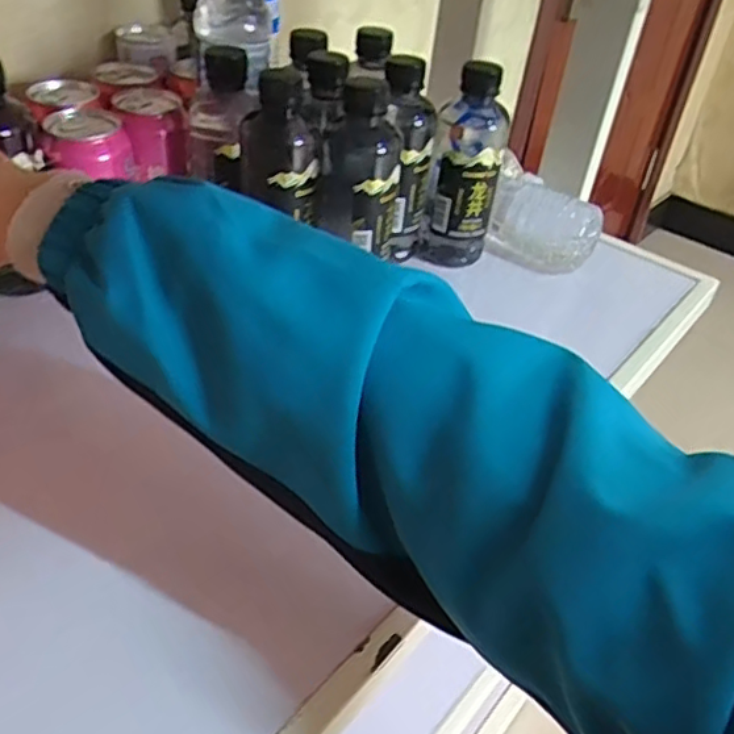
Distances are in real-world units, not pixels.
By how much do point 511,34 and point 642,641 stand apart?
1330 millimetres

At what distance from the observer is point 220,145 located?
0.570 metres

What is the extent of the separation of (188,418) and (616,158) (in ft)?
8.448

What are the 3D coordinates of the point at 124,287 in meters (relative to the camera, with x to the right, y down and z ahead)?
(-0.102, -0.033, 0.309)

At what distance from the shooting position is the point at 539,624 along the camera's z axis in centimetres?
24.1

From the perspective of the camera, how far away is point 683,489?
23.7 cm

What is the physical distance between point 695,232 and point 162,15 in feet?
8.000

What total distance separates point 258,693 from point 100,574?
10.6 cm

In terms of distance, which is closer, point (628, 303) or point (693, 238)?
point (628, 303)

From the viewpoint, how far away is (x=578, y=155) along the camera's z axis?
73.3 cm

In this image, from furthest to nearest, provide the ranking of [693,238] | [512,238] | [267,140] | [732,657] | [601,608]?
[693,238] > [512,238] > [267,140] > [601,608] > [732,657]

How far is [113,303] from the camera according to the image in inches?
12.22

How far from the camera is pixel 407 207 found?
0.622 meters

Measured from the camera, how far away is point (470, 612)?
269mm

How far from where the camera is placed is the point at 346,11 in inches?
36.92

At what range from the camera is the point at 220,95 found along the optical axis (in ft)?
1.855

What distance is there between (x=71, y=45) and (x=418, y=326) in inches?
20.40

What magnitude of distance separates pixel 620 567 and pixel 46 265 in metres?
0.275

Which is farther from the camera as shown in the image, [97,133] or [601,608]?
[97,133]

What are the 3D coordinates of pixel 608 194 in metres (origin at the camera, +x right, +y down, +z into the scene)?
(0.873, -0.626, 2.676)

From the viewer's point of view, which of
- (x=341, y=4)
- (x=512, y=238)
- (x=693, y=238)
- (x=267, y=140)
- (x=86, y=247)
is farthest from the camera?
(x=693, y=238)

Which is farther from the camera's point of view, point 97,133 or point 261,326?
point 97,133

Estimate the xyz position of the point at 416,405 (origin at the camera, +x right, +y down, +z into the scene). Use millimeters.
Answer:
(19, 15, 278)
